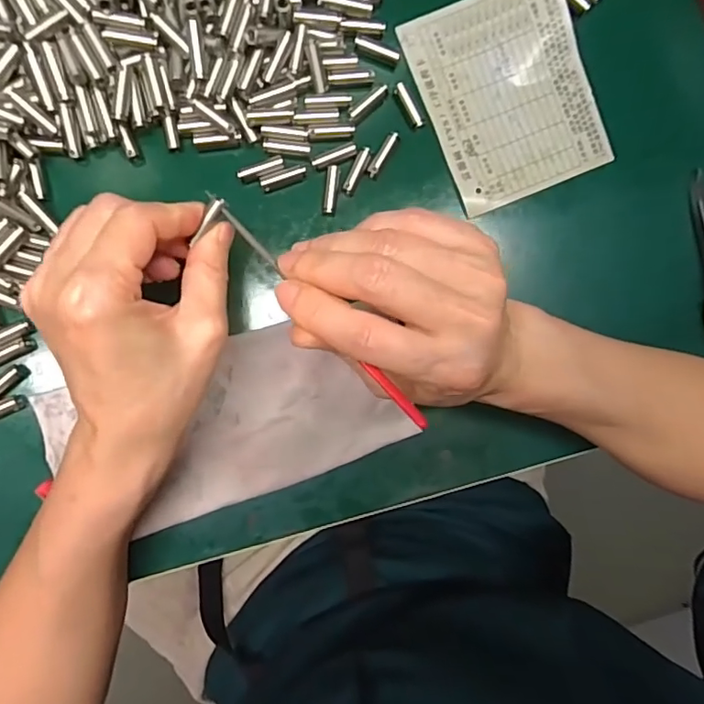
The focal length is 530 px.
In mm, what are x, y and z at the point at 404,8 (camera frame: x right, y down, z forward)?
(28, -183, 293)

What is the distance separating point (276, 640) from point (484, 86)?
0.39m

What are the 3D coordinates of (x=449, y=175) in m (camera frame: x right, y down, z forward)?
(0.053, -0.096, 0.295)

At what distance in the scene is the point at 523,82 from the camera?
11.80 inches

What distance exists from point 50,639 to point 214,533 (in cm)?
8.7

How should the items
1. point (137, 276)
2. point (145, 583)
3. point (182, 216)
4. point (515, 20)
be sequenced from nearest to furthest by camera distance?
point (137, 276) < point (182, 216) < point (515, 20) < point (145, 583)

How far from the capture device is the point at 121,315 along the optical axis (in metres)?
0.19

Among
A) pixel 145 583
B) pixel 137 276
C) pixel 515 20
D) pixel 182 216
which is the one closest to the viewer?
pixel 137 276

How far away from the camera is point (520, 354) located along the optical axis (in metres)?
0.24

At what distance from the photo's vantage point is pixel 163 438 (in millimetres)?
217

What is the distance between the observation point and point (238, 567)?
48.2cm

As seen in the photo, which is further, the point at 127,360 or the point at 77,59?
the point at 77,59

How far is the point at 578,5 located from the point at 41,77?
0.28 meters

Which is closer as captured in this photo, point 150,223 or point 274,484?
point 150,223

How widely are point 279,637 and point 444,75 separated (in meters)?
0.38

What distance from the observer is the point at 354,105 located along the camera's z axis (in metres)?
0.29

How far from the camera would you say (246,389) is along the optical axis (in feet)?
0.93

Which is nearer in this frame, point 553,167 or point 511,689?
point 511,689

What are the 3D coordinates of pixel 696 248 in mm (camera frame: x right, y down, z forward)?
(195, -58, 309)

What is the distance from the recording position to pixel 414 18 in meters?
0.29

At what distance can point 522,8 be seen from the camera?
294mm

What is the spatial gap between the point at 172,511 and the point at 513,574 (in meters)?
0.26

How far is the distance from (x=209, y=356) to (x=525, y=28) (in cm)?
24.5
